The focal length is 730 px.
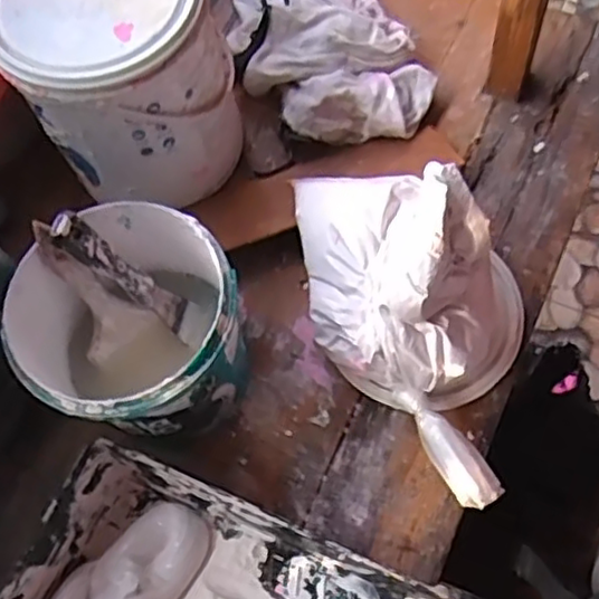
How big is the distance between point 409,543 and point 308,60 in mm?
493

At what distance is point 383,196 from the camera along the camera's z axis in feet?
2.066

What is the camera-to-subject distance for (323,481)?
2.062 feet

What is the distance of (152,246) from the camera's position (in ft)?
2.030

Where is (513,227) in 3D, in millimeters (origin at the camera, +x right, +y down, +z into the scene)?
(213, -71, 716)

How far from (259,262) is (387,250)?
0.175 metres

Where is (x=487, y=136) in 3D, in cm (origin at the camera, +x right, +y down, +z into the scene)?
(19.8, -16.9, 75.8)

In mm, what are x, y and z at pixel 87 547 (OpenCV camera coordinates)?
(-180, 211, 620)

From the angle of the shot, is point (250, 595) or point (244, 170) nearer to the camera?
point (250, 595)

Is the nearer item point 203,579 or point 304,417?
point 203,579

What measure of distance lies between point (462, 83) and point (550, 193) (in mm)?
163

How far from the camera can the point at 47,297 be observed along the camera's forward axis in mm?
583

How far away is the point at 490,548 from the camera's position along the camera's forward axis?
1282 mm

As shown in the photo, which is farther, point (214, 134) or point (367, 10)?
point (367, 10)

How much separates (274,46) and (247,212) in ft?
0.683

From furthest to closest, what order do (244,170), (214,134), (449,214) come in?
(244,170) > (214,134) > (449,214)

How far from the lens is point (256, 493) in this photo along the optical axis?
2.066 ft

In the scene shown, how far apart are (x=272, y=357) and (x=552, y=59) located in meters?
0.457

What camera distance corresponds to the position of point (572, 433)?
1.242m

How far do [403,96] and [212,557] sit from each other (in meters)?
0.494

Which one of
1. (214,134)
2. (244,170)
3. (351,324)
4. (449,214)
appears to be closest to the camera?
(449,214)

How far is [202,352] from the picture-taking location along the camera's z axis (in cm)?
52.2

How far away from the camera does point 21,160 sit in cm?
74.2
